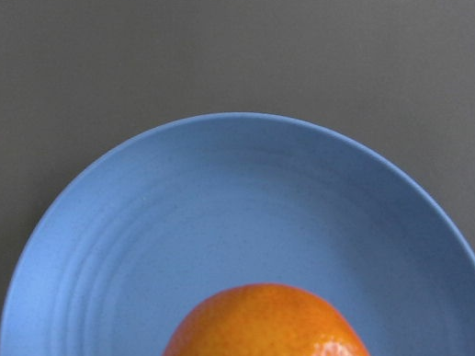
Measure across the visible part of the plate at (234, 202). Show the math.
Physical size ≈ 20.9 cm
Edge pixels: (27, 244), (467, 244)
Size in the image = 467 − 27 = 440 px
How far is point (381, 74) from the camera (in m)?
0.226
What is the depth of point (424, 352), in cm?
20.1
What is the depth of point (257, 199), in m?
0.222
